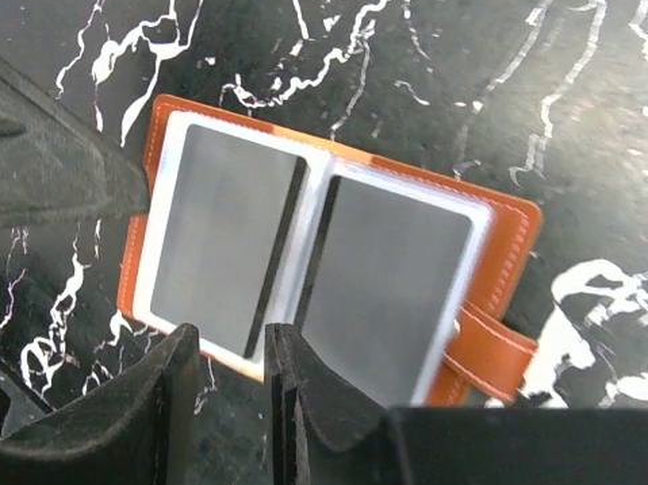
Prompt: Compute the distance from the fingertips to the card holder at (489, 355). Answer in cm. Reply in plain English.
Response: Measured from the fingertips, the card holder at (489, 355) is 8.2 centimetres away.

